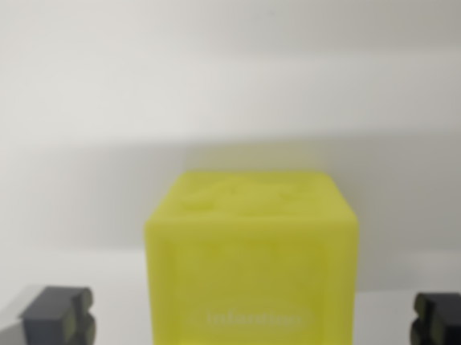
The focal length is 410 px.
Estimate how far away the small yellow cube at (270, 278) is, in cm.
10.7
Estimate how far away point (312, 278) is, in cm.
10.6
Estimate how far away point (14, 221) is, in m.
0.155
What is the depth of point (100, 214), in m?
0.153
